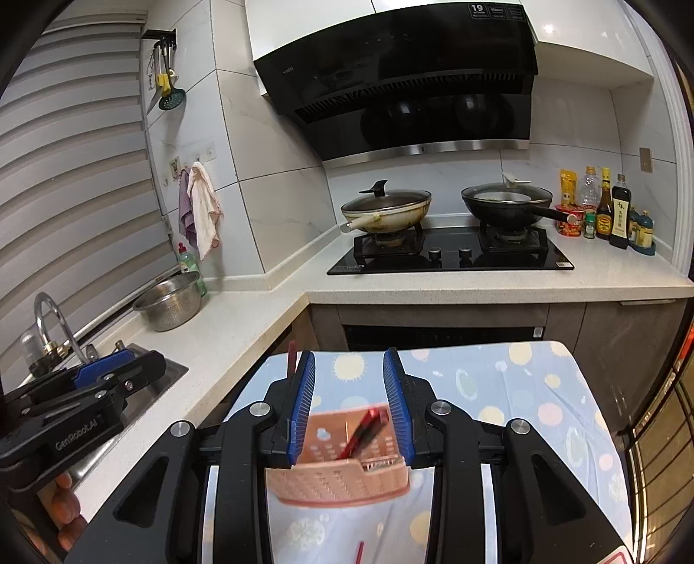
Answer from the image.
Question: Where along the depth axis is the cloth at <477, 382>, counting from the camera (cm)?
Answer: Close to 41.8 cm.

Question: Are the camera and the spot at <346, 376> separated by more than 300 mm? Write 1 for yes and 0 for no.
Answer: 1

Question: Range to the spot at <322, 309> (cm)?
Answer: Somewhere near 79.0 cm.

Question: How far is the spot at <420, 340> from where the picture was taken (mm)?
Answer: The camera is 731 mm from the spot at <420, 340>.

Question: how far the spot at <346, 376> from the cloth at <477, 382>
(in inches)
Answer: The distance is about 9.7 in.

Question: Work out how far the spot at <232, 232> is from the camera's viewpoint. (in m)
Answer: The spot at <232, 232> sits about 0.786 m away.

